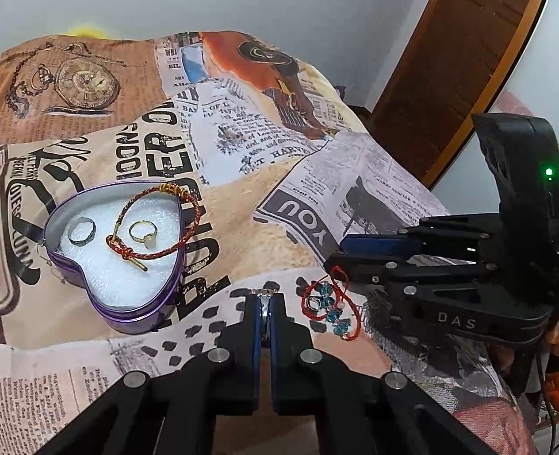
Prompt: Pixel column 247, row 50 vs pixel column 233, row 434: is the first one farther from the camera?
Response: yes

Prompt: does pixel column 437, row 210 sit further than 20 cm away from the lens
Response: yes

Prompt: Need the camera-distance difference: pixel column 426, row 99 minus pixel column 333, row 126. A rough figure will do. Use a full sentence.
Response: The depth offset of pixel column 426, row 99 relative to pixel column 333, row 126 is 110 cm.

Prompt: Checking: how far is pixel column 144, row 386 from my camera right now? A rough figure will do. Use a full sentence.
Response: Seen from the camera, pixel column 144, row 386 lies at a depth of 6 cm.

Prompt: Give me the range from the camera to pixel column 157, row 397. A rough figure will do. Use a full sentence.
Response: The picture puts pixel column 157, row 397 at a depth of 6 cm.

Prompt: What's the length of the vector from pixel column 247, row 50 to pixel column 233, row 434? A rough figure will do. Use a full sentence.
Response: The distance of pixel column 247, row 50 from pixel column 233, row 434 is about 71 cm.

